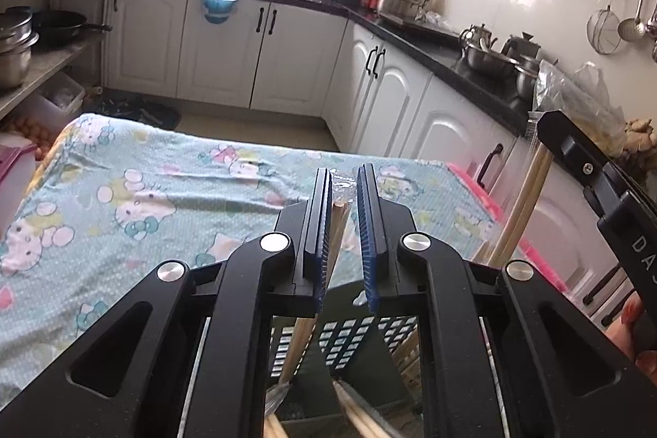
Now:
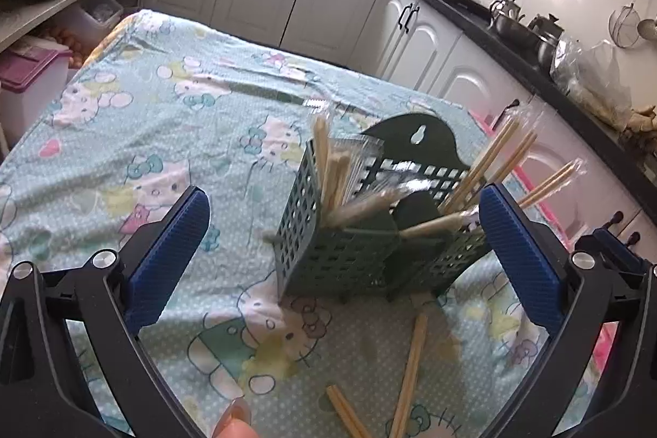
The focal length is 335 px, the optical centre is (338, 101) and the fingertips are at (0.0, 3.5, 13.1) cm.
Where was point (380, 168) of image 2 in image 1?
[324, 332]
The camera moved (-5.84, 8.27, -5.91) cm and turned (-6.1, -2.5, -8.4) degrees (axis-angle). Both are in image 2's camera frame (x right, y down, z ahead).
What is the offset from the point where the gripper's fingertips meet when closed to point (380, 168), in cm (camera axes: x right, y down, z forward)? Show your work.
In image 1: (324, 332)
Lens distortion: too large to triangulate
Estimated depth ≈ 27.5 cm
Right of the camera ≈ 3.5 cm
Down from the camera ≈ 5.7 cm
From the fingertips = (right, down, depth) - fingertips = (3.5, 5.7, 27.5) - (0.0, 3.5, 13.1) = (3.5, 2.2, 14.4) cm
Between the fingers? no
